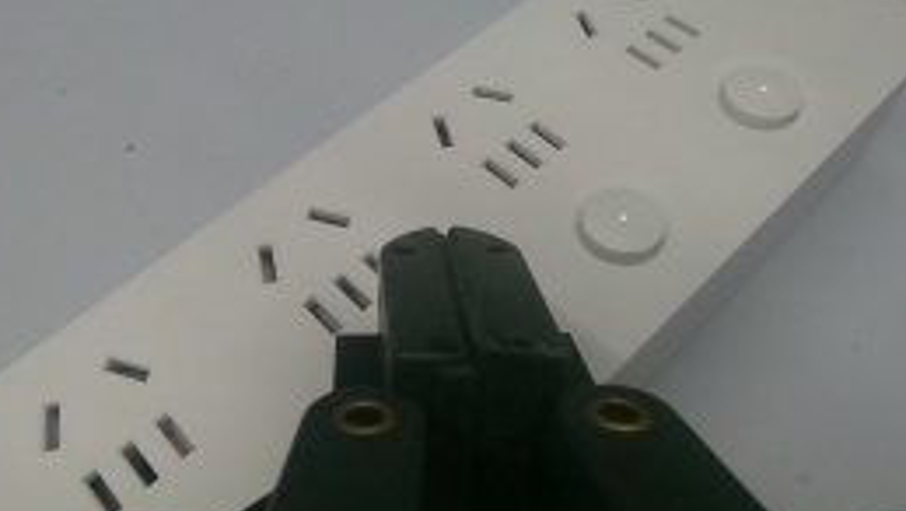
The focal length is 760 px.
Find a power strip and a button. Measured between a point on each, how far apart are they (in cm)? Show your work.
Power strip: at (631, 131), depth ≈ 14.1 cm
Button: at (620, 218), depth ≈ 12.9 cm
Difference in the image plane ≈ 1.8 cm
Depth difference = 14.1 - 12.9 = 1.2 cm
Total distance = √(difference in the image plane² + depth difference²) = √(1.8² + 1.2²) = 2.2 cm
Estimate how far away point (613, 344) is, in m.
0.119
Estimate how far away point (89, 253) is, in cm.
17.2
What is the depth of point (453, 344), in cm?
7.9
